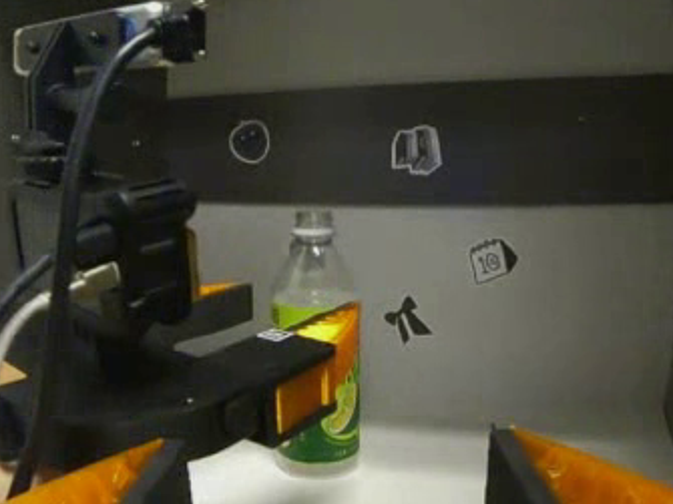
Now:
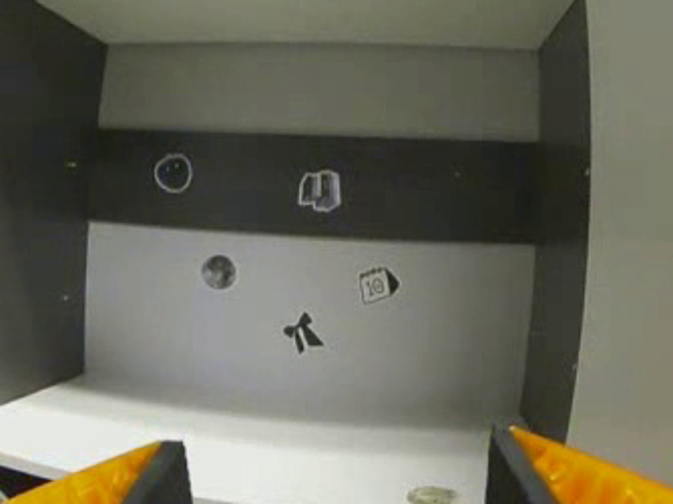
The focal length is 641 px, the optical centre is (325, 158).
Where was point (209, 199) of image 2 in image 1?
[291, 169]
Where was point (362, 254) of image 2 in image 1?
[472, 223]
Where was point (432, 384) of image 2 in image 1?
[565, 380]
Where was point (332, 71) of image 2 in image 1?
[416, 8]
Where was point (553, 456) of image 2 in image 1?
on the gripper
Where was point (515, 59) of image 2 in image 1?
out of view
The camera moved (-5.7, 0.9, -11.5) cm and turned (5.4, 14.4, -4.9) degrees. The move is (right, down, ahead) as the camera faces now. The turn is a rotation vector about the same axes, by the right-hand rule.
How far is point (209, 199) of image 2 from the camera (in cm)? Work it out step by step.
Same point in image 1: (291, 169)
Lens distortion: too large to triangulate
Depth: about 68.0 cm
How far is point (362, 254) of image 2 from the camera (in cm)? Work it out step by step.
Same point in image 1: (472, 223)
Lens distortion: too large to triangulate
Depth: about 65.6 cm
